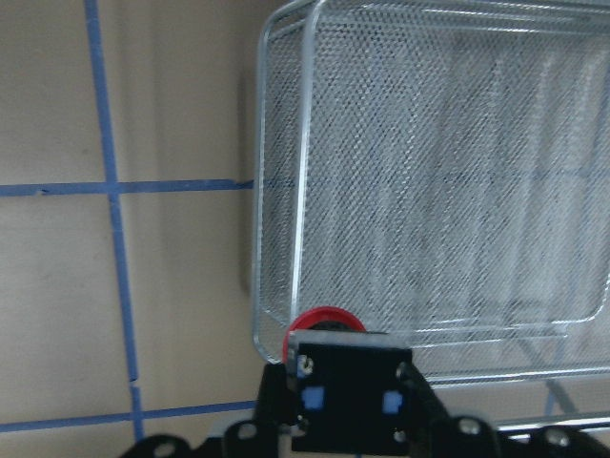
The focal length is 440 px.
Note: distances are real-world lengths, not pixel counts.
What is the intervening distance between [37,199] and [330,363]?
0.350 m

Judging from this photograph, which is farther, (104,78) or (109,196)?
(109,196)

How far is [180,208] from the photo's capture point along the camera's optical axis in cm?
40.6

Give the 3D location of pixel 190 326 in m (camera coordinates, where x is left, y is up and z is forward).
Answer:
(0.116, -0.097, 0.441)

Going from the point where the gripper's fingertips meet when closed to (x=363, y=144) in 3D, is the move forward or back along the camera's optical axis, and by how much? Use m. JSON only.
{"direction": "forward", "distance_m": 0.232}

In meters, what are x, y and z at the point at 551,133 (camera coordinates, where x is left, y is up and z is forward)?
(-0.224, 0.088, 0.406)

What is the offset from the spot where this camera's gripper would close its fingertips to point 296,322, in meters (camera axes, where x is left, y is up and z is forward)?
(0.016, 0.016, 0.040)

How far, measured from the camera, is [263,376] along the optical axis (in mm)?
146

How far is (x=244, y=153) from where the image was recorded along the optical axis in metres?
0.401

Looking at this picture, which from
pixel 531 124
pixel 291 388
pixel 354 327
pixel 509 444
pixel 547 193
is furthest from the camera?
pixel 547 193

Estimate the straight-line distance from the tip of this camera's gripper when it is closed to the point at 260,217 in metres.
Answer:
0.273

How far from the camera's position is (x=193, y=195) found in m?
0.405

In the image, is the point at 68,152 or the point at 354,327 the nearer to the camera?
the point at 354,327

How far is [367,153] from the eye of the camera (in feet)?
1.295

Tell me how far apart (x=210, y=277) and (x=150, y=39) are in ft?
0.706

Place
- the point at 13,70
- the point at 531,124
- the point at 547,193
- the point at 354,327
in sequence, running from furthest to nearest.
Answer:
the point at 547,193 → the point at 531,124 → the point at 13,70 → the point at 354,327

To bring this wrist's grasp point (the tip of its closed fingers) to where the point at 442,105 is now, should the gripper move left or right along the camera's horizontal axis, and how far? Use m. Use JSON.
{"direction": "right", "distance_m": 0.106}

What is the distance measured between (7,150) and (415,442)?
39.4 centimetres

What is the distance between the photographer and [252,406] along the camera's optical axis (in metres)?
0.478

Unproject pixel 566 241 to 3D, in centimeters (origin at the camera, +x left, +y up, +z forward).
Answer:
(-26.4, -1.3, 45.1)

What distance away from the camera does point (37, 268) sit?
1.320 feet

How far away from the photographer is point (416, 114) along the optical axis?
1.269 feet

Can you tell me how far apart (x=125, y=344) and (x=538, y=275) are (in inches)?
16.65

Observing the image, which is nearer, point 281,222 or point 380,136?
point 380,136

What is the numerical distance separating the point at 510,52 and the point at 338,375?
34.3 centimetres

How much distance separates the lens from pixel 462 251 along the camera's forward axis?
0.438 meters

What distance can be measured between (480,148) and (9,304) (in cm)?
45.7
